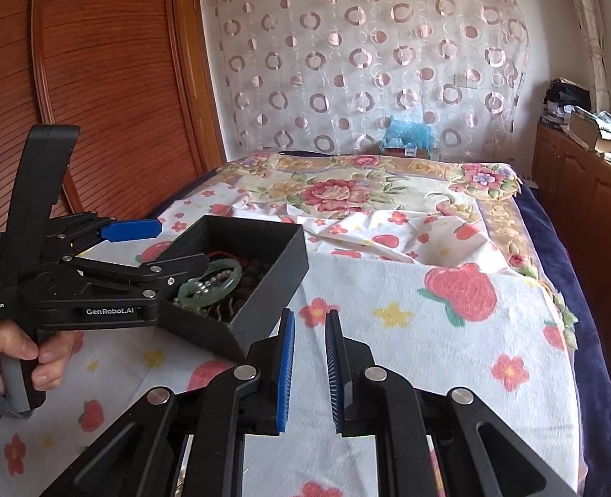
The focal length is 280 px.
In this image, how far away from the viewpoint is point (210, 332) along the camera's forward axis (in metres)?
0.193

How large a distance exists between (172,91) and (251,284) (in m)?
1.237

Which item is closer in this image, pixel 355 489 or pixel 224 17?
pixel 355 489

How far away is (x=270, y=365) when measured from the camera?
81 mm

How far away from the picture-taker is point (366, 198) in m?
1.013

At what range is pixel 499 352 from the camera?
177mm

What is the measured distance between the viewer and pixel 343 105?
179.7 cm

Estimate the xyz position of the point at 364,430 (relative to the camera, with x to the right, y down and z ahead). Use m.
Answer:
(0.017, 0.052, 0.067)

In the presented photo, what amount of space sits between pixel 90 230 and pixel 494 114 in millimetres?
2083

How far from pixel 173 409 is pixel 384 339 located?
0.185 m

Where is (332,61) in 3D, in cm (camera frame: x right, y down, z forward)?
(17.7, -128.7, 162.0)

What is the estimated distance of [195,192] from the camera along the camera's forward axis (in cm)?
110.3

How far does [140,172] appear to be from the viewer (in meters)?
0.988

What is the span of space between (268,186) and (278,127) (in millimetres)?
1088

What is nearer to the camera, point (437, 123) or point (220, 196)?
point (220, 196)

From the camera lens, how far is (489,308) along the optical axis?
0.707 ft

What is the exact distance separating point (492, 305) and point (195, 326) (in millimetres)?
260

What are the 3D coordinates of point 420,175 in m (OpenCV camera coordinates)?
(0.490, -0.312, 1.109)

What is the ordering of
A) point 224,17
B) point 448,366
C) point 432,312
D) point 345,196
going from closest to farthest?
point 448,366 < point 432,312 < point 345,196 < point 224,17

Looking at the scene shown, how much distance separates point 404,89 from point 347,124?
1.612 feet

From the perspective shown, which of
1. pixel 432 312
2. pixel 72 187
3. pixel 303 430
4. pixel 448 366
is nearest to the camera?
pixel 303 430

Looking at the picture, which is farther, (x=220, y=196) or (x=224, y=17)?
(x=224, y=17)

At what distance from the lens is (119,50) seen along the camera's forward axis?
707mm
